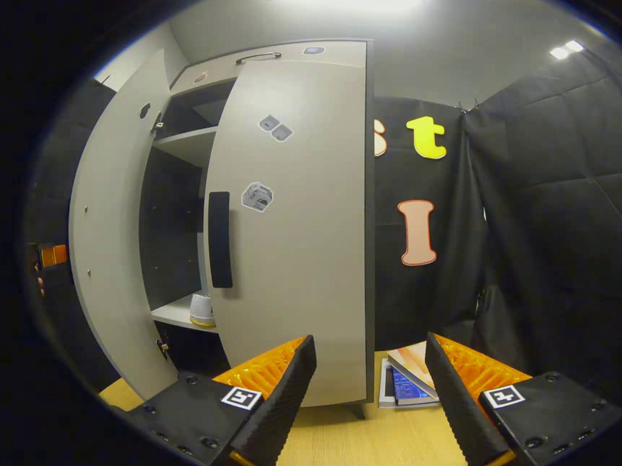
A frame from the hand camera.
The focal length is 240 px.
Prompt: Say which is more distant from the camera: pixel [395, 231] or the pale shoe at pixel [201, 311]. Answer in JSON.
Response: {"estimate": "pixel [395, 231]"}

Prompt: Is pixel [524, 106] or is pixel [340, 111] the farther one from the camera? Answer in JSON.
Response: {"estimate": "pixel [524, 106]"}

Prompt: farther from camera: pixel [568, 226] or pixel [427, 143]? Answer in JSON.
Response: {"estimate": "pixel [427, 143]"}

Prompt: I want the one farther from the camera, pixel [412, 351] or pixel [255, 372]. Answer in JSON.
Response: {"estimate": "pixel [412, 351]"}

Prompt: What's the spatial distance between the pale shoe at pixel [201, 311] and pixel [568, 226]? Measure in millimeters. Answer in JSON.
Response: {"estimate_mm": 928}

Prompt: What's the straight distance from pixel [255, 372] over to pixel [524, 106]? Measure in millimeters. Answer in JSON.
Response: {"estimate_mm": 1062}

